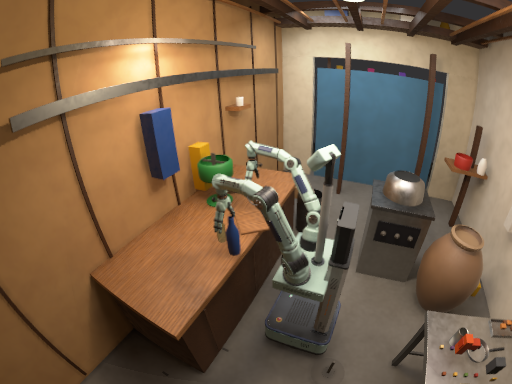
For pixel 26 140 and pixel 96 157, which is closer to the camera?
pixel 26 140

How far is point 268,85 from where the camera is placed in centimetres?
364.0

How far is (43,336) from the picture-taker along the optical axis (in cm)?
103.6

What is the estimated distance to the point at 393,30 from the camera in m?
2.78

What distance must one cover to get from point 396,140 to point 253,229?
3259mm

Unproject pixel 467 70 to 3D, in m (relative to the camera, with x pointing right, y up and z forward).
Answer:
(3.399, 1.952, 2.553)

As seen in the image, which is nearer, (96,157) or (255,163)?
(96,157)

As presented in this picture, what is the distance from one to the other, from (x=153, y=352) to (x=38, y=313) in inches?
41.28

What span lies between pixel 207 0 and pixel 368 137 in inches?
130.47

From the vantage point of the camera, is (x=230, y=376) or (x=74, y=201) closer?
(x=74, y=201)

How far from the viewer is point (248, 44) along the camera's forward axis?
2.86m

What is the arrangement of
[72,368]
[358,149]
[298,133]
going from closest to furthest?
1. [72,368]
2. [358,149]
3. [298,133]

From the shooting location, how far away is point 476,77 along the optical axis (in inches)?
98.98

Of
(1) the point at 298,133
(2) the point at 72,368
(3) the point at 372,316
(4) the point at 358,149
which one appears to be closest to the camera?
(2) the point at 72,368

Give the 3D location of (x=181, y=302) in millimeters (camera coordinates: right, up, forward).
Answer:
(-441, -653, 1306)

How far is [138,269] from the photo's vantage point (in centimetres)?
153.7

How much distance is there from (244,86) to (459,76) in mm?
3474

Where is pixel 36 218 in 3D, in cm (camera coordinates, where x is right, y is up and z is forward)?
(-132.6, -16.0, 105.9)

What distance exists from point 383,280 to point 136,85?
2931 mm

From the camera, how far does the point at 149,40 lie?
1.41 m

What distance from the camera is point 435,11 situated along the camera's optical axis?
1341 millimetres

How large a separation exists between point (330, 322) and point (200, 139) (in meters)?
2.05

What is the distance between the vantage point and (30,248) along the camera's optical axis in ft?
3.36
